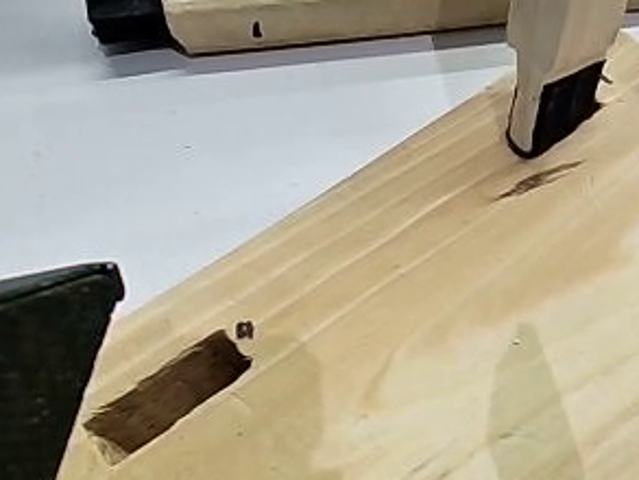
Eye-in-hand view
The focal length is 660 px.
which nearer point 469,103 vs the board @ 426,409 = The board @ 426,409
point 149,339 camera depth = 183 mm
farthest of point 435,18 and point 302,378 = Point 435,18
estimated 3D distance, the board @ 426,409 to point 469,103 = 108 mm
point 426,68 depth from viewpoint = 264 mm
